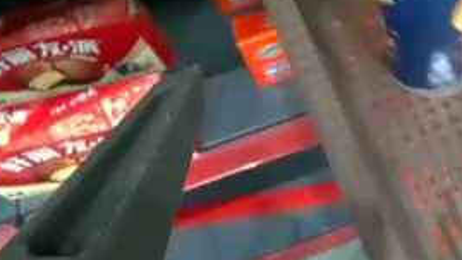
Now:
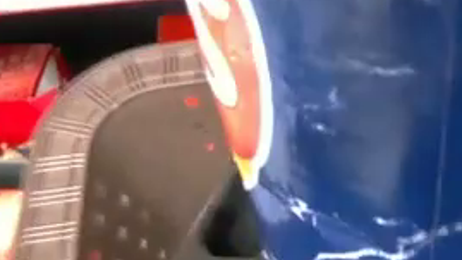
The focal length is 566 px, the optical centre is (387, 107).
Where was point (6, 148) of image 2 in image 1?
[107, 69]
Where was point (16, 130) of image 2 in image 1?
[116, 49]
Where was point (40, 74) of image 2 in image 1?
[126, 3]
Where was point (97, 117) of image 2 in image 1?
out of view
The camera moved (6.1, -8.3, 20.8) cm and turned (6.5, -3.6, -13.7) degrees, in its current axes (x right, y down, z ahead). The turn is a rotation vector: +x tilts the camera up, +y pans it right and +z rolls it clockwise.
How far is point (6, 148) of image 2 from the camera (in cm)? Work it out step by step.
Same point in image 1: (107, 69)
Lens distortion: too large to triangulate
Depth ≈ 51.7 cm
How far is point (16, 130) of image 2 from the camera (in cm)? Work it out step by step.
Same point in image 1: (116, 49)
Lens distortion: small
With the camera's turn undone = (116, 49) rotated by (-6.5, 3.6, 13.7) degrees = (174, 58)
Shift in x = 174 - 16 = 158 px
Pixels from centre = 174 - 387 = -213 px
Depth = (focal length · move right - pixels from centre · move ahead) / shift = (566 · 6.1 - (-213) · 20.8) / 158 = (3452.6 - (-4430.4)) / 158 = 7883 / 158 = 49.9 cm
